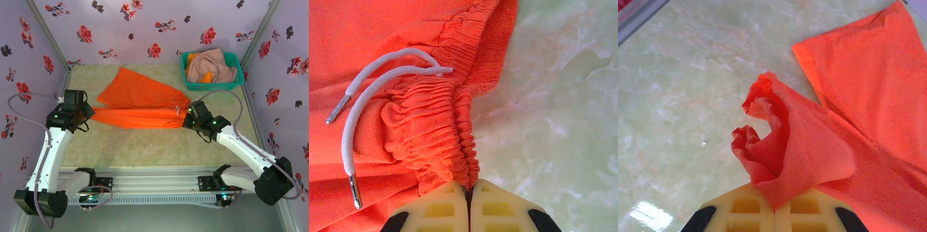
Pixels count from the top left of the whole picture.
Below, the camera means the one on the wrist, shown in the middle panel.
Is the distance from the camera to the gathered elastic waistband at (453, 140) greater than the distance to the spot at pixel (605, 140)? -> No.
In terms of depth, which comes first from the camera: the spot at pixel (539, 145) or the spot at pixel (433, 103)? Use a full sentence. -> Of the two, the spot at pixel (539, 145) and the spot at pixel (433, 103), the one nearest the camera is the spot at pixel (433, 103).
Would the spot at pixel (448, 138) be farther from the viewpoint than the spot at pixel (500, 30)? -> No.
